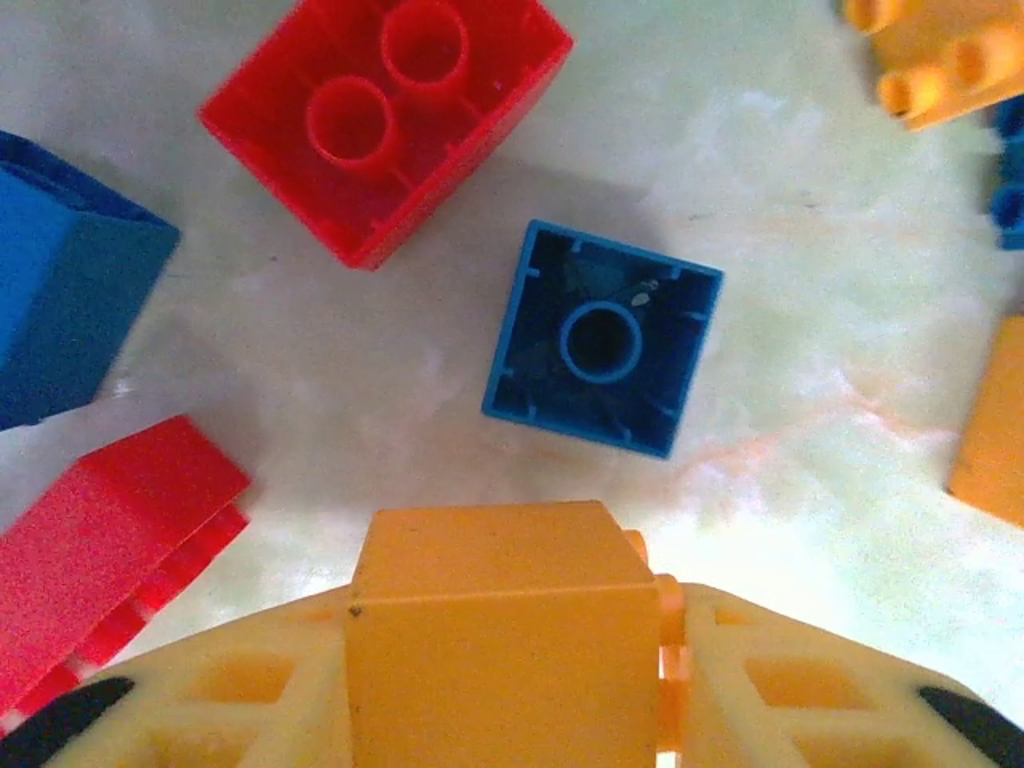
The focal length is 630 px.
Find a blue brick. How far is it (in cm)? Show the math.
Pixel: (605, 319)
Edge pixels: (578, 435), (627, 246)
Size in pixels = √((627 - 578)² + (435 - 246)²) = 195 px
Physical size ≈ 3.1 cm
Distance = focal length × physical size / size in pixels = 630 × 3.1 / 195 = 10.0 cm
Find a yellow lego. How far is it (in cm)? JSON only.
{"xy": [951, 55], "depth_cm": 9.8}
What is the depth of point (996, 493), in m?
0.119
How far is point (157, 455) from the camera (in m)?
0.105
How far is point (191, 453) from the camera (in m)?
0.113
